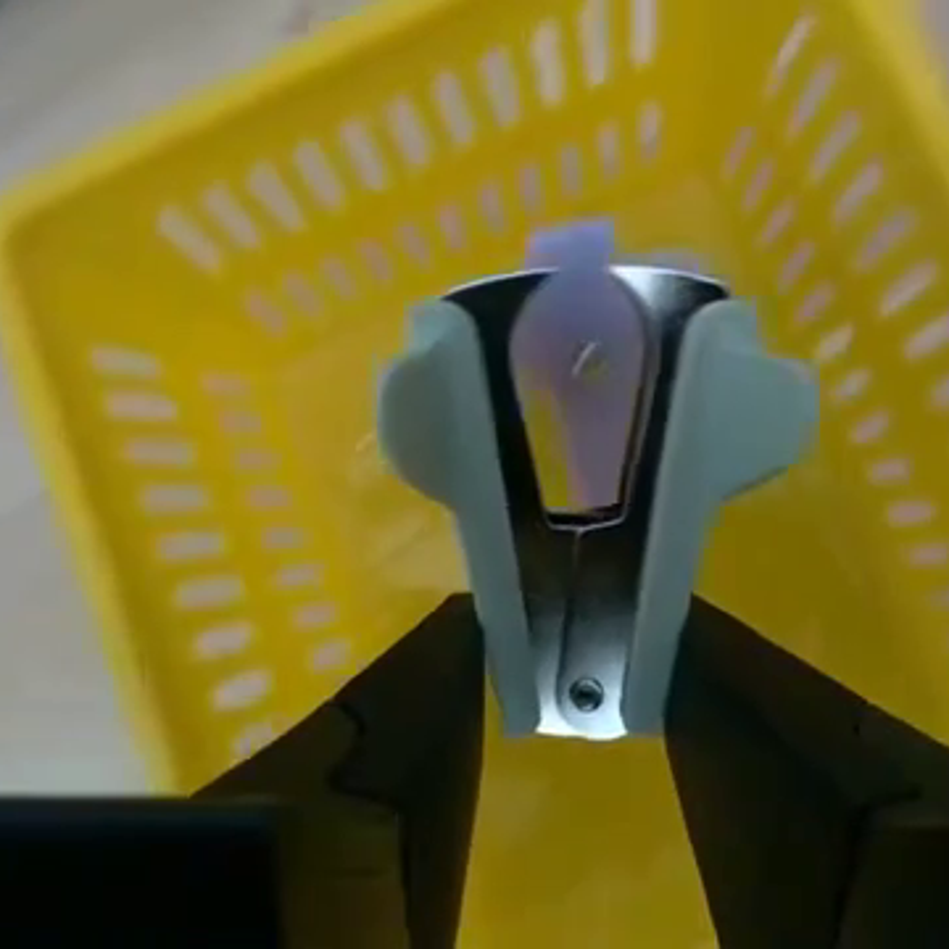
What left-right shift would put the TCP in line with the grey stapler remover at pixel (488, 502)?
left by 0.010 m
